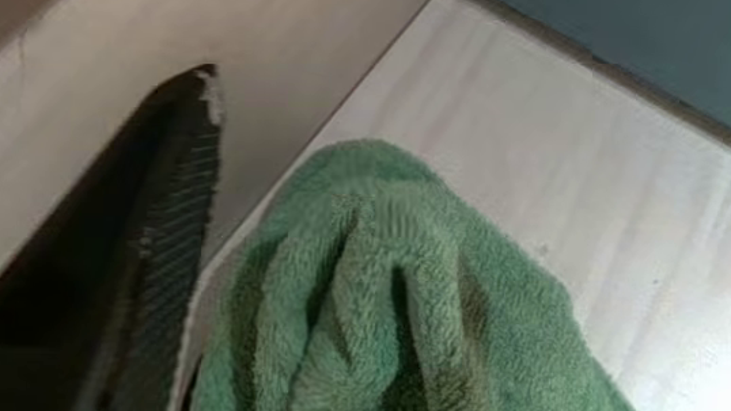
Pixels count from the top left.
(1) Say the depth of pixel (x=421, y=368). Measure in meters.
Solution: The camera is 0.198 m from pixel (x=421, y=368).
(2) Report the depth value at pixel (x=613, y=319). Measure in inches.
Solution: I'd say 11.3 in.
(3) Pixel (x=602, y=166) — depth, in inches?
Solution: It's about 12.3 in away.
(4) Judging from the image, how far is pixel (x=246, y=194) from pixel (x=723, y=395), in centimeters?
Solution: My estimate is 16.4 cm.
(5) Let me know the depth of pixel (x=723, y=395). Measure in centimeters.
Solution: That's 27.9 cm.
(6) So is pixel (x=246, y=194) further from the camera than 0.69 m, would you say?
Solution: no
